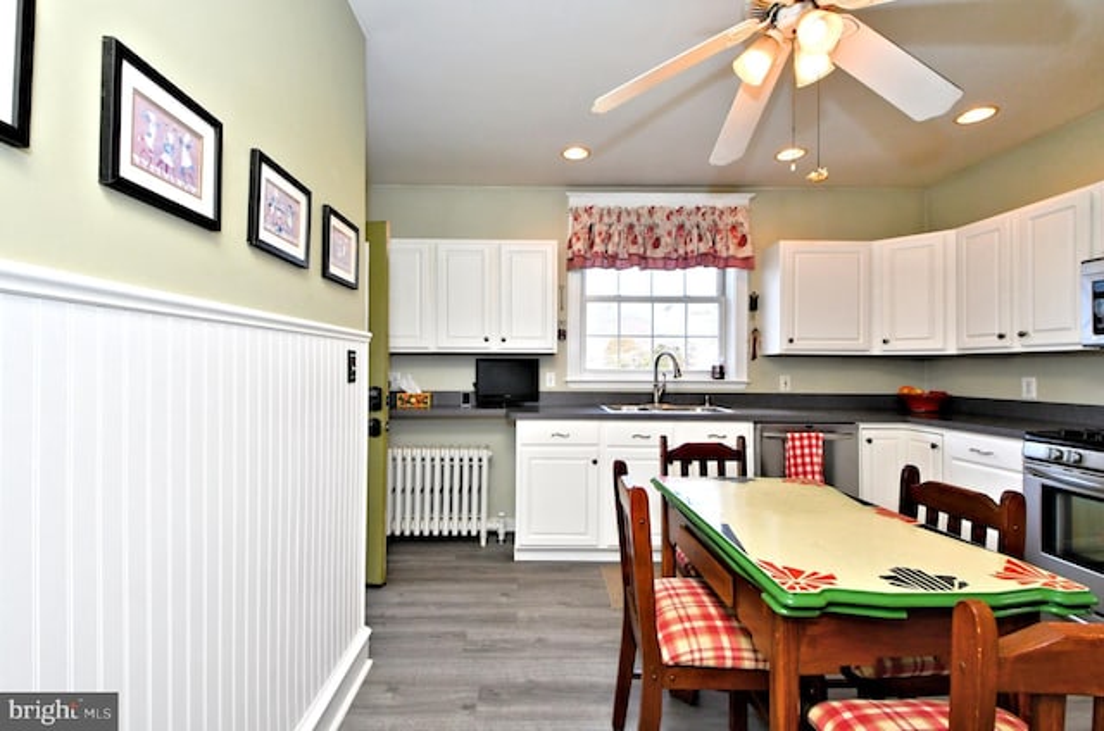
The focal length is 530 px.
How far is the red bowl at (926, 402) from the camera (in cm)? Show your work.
Endpoints: (900, 398), (948, 396)
Real size ≈ 33.7 cm
Apparent size = √((948 - 900)² + (398 - 396)²) = 48 px
Distance = focal length × real size / apparent size = 530 × 33.7 / 48 = 372.1 cm
